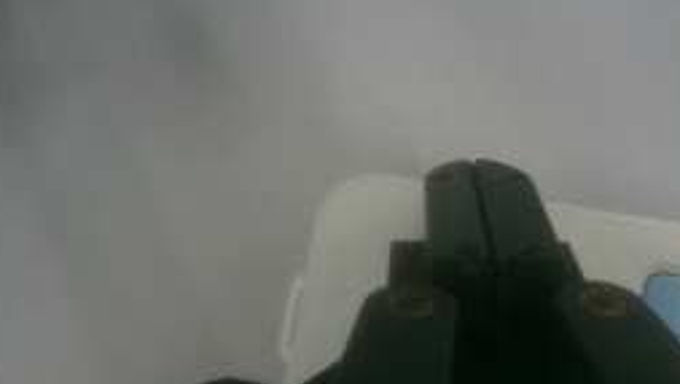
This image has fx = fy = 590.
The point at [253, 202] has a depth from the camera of 15.2 centimeters.
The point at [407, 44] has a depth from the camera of 14.7 centimeters.
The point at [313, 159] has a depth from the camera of 15.0 centimeters.
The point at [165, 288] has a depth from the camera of 15.5 centimeters.
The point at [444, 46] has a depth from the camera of 14.5 centimeters.
